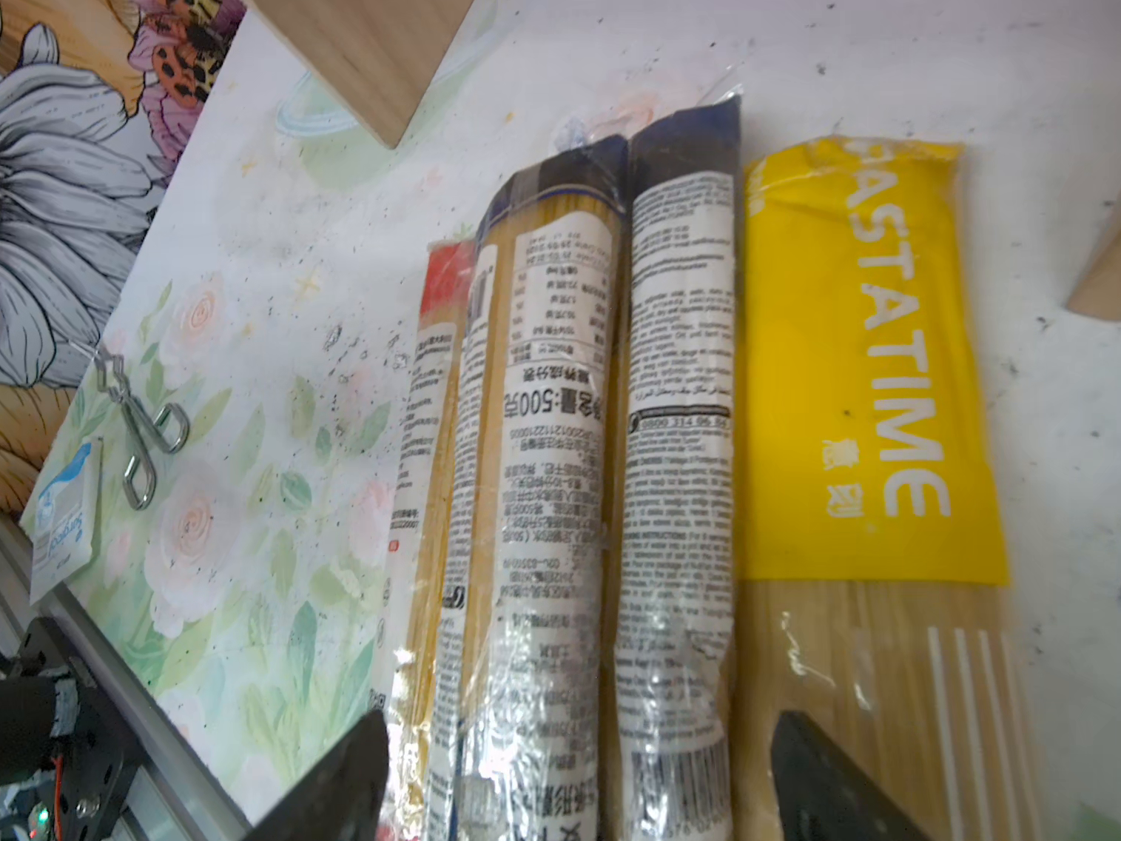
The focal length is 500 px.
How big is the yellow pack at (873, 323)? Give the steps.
Physical span ≈ 13.9 cm
Opposite edges: (873, 140), (873, 579)
Span in pixels = 579 - 140 = 439 px
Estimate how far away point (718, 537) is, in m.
0.147
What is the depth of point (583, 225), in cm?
17.5
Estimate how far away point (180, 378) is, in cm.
40.5
